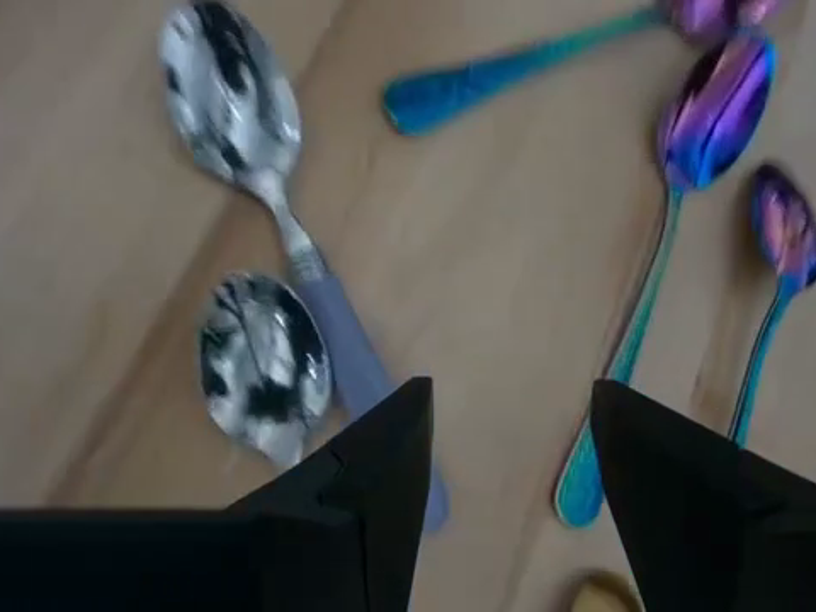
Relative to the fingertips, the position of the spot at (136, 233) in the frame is higher.
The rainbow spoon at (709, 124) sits 0.163 m from the gripper's fingertips.
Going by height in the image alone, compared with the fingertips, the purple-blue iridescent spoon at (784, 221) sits higher.
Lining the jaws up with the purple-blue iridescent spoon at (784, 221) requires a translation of 0.124 m to the right and 0.012 m up.
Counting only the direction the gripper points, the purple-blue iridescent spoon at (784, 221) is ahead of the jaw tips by 0.137 m.
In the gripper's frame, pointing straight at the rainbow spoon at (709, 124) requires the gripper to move up.
